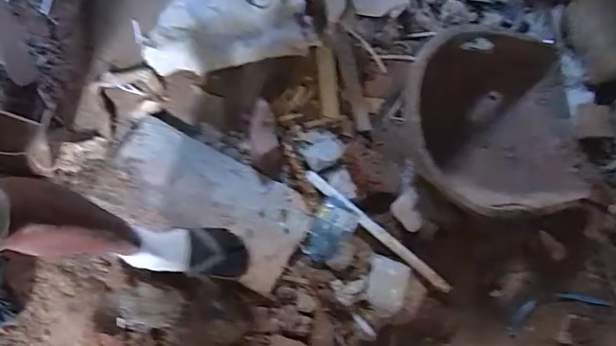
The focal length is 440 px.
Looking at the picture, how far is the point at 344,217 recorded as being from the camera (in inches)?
37.90

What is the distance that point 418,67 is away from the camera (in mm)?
1087

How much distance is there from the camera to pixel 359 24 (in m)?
1.094

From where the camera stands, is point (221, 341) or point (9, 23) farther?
point (9, 23)

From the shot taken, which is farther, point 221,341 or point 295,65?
point 295,65

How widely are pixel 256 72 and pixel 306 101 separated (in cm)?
13.3

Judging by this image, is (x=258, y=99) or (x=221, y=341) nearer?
(x=221, y=341)

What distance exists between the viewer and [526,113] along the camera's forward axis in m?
1.032

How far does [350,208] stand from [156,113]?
0.507 m

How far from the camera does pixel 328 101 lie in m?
1.069

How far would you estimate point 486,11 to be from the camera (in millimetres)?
1133

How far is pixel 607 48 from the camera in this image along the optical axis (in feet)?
3.384

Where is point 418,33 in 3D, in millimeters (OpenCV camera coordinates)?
(262, -329, 1101)

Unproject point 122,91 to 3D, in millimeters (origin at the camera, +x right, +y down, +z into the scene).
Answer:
(-445, -194, 1057)

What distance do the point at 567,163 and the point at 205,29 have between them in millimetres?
859

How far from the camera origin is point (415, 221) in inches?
38.43

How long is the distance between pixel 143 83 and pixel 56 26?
263 millimetres

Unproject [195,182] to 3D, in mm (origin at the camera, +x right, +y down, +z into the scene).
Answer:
(-265, 23, 1026)

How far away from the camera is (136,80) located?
3.467 ft

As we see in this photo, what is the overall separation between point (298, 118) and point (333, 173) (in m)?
0.163

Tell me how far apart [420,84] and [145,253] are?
28.62 inches
